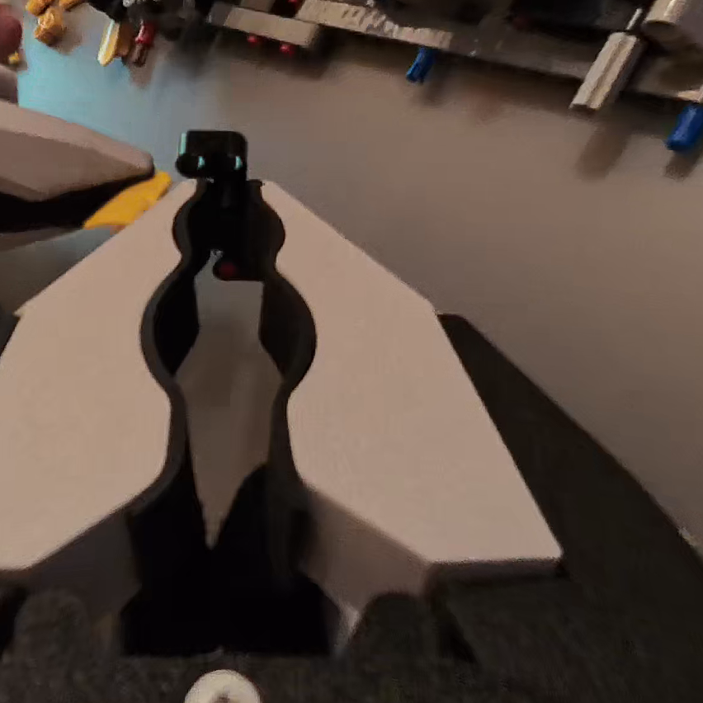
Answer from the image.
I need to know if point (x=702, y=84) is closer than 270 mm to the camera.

yes

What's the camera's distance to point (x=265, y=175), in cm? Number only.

19.8

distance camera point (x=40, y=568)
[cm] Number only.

6.3

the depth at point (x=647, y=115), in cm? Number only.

14.9

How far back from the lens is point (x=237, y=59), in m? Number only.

0.215

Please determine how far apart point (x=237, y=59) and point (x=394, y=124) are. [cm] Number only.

7.4

